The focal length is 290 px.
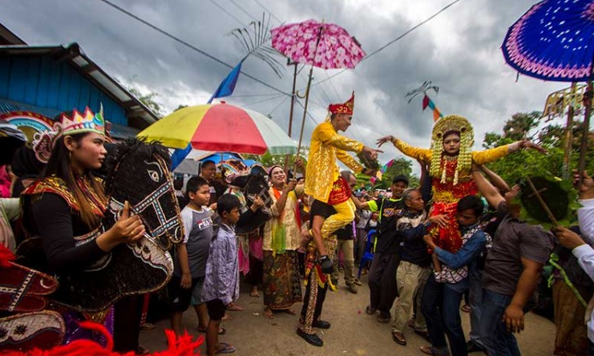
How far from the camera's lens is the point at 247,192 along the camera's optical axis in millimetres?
4376

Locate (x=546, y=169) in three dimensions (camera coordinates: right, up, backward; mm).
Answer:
(1782, 60, -2084)

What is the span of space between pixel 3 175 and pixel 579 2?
5.46 m

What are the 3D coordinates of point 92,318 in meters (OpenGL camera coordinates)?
(-0.95, -0.65, -1.34)

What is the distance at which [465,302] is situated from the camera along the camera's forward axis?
515cm

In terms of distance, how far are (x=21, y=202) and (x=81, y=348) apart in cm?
83

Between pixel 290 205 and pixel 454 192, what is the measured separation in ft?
7.04

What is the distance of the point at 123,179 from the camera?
1.37 meters

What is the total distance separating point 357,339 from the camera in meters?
3.70

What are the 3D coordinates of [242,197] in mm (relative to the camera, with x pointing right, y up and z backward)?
(-830, -298, -4415)

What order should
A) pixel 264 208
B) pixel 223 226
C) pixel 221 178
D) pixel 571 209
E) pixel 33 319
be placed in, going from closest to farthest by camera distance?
pixel 33 319, pixel 571 209, pixel 223 226, pixel 264 208, pixel 221 178

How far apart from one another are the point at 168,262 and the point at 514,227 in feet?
8.88

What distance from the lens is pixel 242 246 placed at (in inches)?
185

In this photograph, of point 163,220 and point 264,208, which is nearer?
point 163,220

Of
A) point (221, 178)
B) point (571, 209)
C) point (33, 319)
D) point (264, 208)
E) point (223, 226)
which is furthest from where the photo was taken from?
point (221, 178)

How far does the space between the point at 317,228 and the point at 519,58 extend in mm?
2483

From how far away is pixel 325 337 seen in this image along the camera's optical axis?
3670 millimetres

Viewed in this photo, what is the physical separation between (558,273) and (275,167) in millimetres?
3954

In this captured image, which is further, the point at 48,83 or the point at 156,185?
the point at 48,83

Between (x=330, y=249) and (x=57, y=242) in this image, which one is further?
(x=330, y=249)

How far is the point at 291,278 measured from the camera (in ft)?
13.8

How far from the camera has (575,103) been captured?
7.44 ft

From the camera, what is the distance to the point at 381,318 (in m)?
4.27
